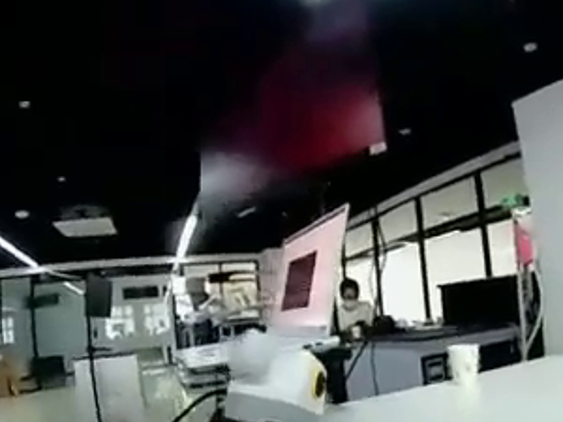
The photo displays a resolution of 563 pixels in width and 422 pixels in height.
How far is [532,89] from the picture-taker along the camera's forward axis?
2.716 metres

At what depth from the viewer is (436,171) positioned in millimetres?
4493

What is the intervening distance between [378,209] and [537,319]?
344.0 cm

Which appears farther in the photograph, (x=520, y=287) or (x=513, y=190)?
(x=513, y=190)

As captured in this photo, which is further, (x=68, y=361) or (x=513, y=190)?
(x=68, y=361)

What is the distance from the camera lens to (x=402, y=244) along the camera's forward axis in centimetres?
502.4

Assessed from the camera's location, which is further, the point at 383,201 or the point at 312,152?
the point at 383,201

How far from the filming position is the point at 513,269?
3.362 metres

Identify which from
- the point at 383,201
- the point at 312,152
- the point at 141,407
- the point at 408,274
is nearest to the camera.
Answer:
the point at 312,152

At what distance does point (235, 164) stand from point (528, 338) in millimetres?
2444

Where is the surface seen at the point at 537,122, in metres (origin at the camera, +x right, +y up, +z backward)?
(1.860, 0.796, -2.550)

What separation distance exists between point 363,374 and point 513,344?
1132 millimetres

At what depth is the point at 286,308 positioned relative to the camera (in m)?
0.862

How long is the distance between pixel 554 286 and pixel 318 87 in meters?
2.478

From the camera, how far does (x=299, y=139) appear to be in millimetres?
767

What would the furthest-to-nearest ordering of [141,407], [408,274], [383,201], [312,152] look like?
[383,201], [408,274], [141,407], [312,152]

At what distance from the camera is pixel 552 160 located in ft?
7.874

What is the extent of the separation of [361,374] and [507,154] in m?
2.664

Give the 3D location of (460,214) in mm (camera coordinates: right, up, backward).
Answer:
(1982, 9, -4134)

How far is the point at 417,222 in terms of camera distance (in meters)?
4.803

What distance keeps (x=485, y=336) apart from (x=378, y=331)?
2.714 ft

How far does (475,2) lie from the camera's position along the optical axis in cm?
209.2

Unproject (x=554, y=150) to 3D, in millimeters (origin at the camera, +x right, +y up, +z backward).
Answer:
(1910, 558, -2393)
